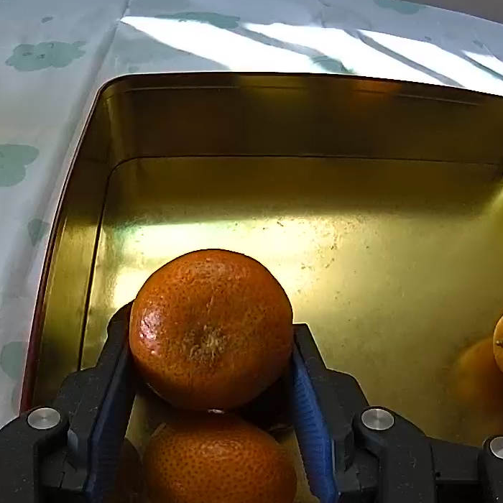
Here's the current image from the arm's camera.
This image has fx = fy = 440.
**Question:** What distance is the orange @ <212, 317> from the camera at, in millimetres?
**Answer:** 95 mm

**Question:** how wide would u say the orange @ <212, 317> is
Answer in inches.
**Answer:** 1.5 in

